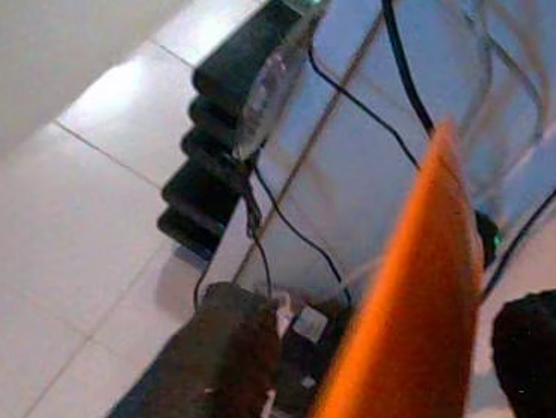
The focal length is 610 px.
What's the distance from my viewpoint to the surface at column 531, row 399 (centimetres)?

8.3 centimetres

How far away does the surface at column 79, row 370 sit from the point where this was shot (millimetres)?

877 millimetres

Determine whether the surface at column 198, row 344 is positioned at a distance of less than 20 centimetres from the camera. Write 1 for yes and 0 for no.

1

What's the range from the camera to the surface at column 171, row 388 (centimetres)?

7.1 centimetres

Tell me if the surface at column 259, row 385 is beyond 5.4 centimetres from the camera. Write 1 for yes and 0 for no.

1

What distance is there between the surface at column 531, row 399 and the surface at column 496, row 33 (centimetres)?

39.8 centimetres

